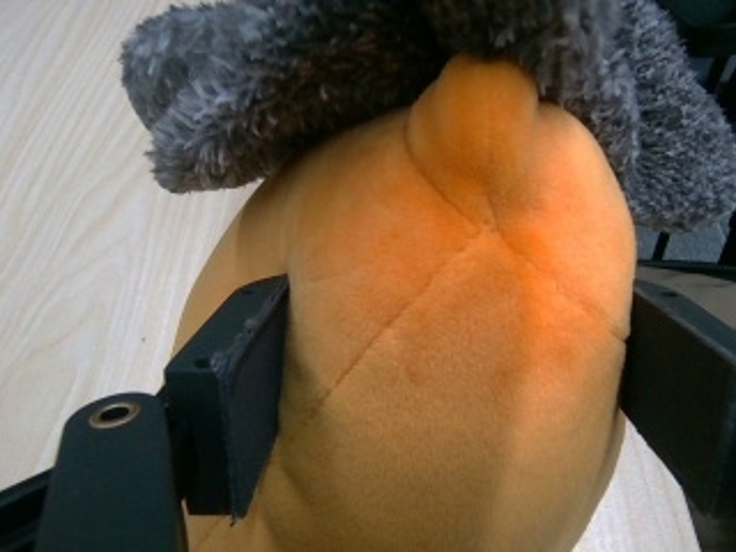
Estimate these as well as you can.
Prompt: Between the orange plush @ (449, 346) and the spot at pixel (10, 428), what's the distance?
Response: My estimate is 200 mm.

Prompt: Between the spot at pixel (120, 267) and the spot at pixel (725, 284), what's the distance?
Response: My estimate is 382 mm.

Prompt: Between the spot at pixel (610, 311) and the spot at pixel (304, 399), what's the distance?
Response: My estimate is 51 mm.

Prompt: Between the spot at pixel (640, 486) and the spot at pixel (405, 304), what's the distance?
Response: My estimate is 139 mm.

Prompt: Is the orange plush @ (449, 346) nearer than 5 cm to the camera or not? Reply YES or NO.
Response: NO.

